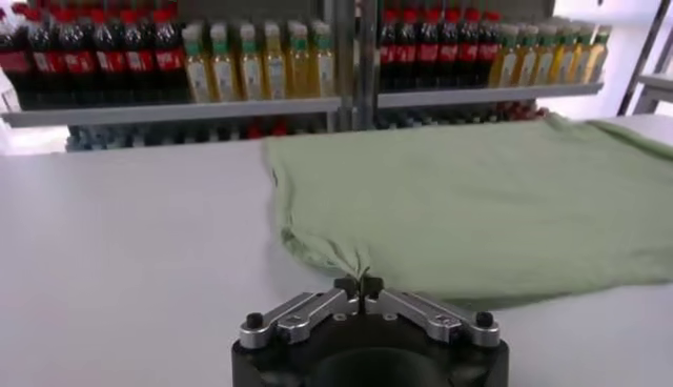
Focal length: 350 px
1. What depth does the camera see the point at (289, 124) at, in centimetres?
125.1 centimetres
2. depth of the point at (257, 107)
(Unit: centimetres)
101.1 centimetres
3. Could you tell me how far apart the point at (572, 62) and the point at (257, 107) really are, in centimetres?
109.1 centimetres
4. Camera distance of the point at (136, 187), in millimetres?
403 millimetres
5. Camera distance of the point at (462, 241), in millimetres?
325 millimetres
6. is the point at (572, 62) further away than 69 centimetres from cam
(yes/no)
yes
